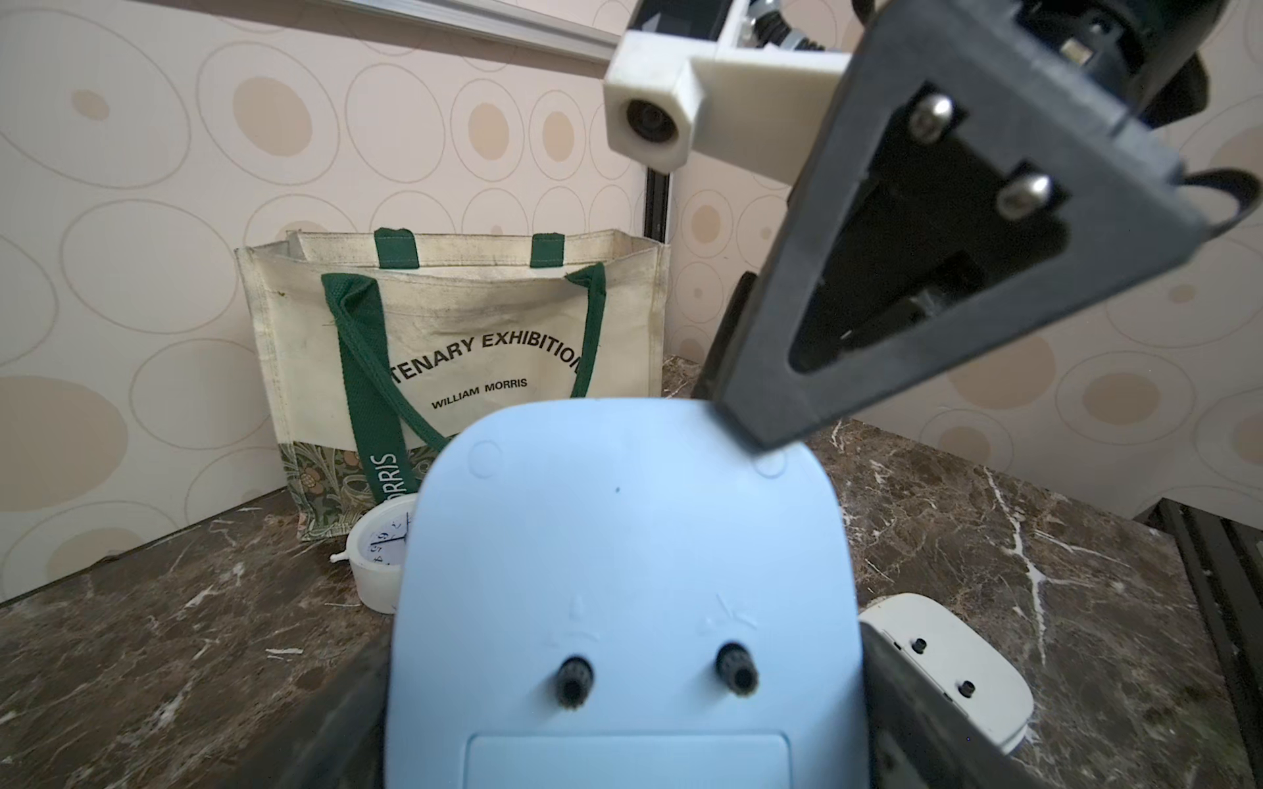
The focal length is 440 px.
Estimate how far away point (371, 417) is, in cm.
34.2
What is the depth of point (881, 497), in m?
0.477
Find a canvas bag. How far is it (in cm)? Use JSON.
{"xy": [414, 333], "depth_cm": 31.5}
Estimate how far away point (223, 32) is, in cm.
36.1
